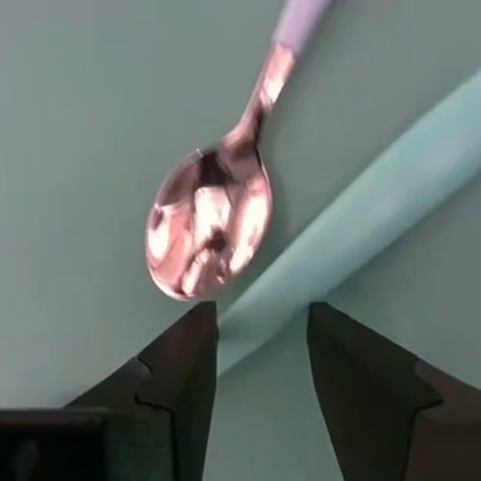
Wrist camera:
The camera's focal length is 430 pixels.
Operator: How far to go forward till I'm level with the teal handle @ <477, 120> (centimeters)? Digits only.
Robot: 0.7
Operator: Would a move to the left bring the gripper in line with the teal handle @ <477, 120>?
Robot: Nope.
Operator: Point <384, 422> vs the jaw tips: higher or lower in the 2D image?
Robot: Lower.
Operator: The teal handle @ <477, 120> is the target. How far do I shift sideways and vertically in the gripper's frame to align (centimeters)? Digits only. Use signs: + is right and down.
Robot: (4.8, -4.8)
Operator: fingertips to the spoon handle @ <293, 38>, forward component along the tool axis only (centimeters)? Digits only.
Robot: 2.2
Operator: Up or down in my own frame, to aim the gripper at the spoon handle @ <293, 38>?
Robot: up
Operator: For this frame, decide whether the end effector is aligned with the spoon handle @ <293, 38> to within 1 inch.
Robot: Nope.
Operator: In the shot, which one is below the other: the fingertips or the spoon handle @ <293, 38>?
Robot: The fingertips.
